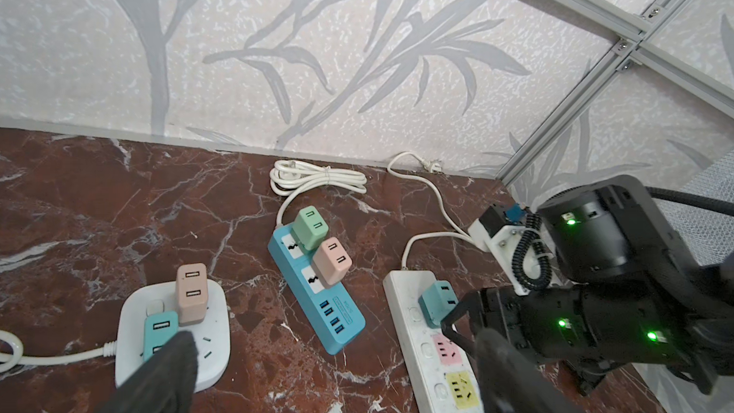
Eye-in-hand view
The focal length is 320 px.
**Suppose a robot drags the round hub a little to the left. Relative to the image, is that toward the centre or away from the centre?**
away from the centre

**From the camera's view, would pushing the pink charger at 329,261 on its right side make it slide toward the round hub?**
yes

